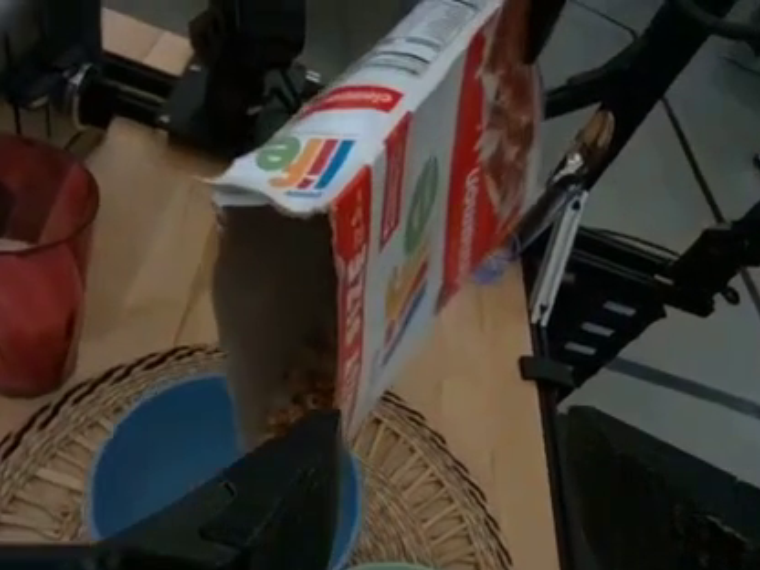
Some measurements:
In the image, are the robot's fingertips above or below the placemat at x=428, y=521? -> The robot's fingertips appear above the placemat at x=428, y=521 in the image.
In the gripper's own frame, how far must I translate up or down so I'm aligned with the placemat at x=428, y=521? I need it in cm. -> The gripper should go 23.5 centimetres down.
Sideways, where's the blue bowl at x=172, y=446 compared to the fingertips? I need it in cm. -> Something like 16.2 centimetres left.
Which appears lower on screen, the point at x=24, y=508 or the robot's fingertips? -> In the image, the point at x=24, y=508 appears lower than the robot's fingertips.
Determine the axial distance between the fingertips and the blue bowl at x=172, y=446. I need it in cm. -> 23.1 centimetres or so.
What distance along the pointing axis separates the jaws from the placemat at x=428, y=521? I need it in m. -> Looks like 0.282 metres.
